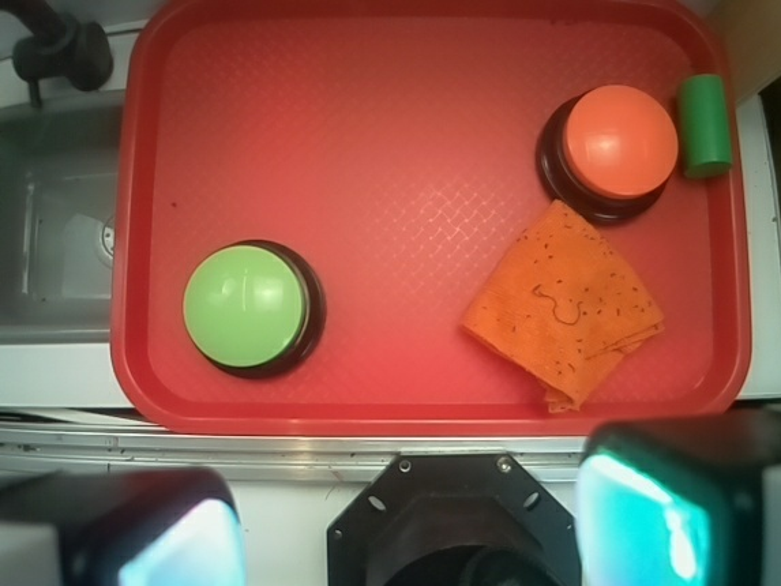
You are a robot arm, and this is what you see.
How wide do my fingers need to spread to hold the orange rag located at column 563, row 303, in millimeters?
About 102 mm.

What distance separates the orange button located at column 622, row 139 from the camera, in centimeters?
About 26.1 cm.

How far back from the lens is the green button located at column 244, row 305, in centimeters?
About 25.7 cm.

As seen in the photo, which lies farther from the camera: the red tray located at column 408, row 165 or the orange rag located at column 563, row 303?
The red tray.

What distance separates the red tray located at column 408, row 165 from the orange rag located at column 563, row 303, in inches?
About 5.3 in.

